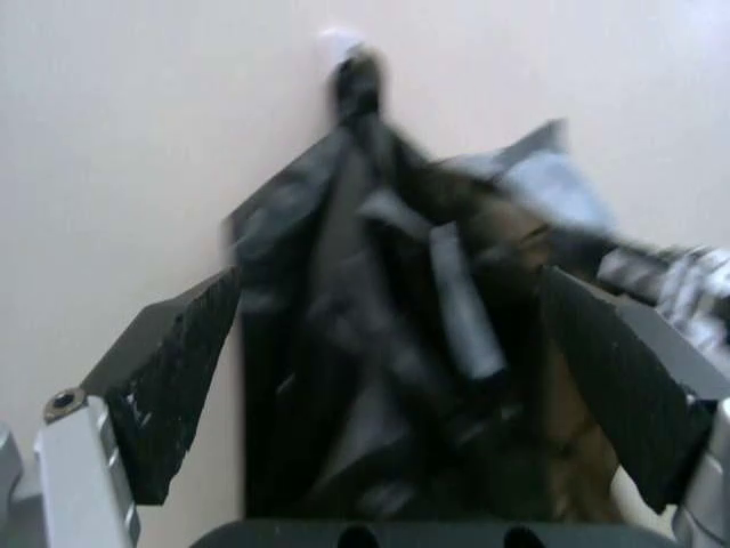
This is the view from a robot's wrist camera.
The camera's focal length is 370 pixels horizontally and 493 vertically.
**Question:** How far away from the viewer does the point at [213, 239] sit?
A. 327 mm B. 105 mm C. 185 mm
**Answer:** A

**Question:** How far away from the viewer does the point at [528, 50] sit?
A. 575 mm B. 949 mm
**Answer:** A

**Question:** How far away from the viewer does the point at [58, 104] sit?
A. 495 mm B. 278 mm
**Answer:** B

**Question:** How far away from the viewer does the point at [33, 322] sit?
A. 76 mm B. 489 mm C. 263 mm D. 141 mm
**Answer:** C

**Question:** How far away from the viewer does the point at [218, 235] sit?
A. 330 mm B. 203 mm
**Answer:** A

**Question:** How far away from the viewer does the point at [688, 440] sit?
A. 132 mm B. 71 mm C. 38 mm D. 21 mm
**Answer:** B

